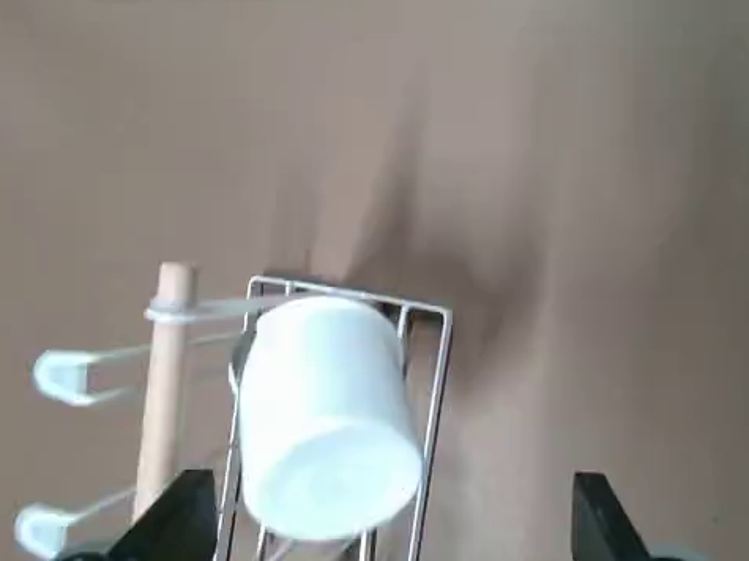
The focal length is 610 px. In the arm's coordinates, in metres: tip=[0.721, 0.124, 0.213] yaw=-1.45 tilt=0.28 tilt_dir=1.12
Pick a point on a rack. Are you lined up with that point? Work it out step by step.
Rack: at (431, 418)
Where the gripper would land: (507, 378)
Gap right in the image ≈ -0.044 m
Gap up in the image ≈ -0.024 m
Image right, in the arm's axes = (cos(yaw), sin(yaw)) = (cos(-1.45), sin(-1.45)) = (0.121, -0.993)
Image up, in the arm's axes = (-sin(yaw), cos(yaw)) = (0.993, 0.121)
Move = gap right × image right + gap up × image up = -0.044 × (0.121, -0.993) + (-0.024) × (0.993, 0.121) = (-0.029, 0.041) m
Target = tip + move = (0.721, 0.124) + (-0.029, 0.041) = (0.692, 0.165) m
Length of the move = √((-0.029)² + 0.041²) = 0.050 m
Lined up (within 0.02 m)? 0.050 ≥ 0.02, so no
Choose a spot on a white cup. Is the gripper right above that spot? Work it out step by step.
White cup: at (330, 424)
Where the gripper would land: (507, 378)
Gap right in the image ≈ -0.036 m
Gap up in the image ≈ 0.005 m (as if seen from straight overhead; perspective puts the point's pixel below the landing spot)
Image right, in the arm's axes = (cos(yaw), sin(yaw)) = (cos(-1.45), sin(-1.45)) = (0.121, -0.993)
Image up, in the arm's axes = (-sin(yaw), cos(yaw)) = (0.993, 0.121)
Move = gap right × image right + gap up × image up = -0.036 × (0.121, -0.993) + 0.005 × (0.993, 0.121) = (0.001, 0.036) m
Target = tip + move = (0.721, 0.124) + (0.001, 0.036) = (0.722, 0.160) m
Length of the move = √(0.001² + 0.036²) = 0.036 m
Lined up (within 0.02 m)? 0.036 ≥ 0.02, so no
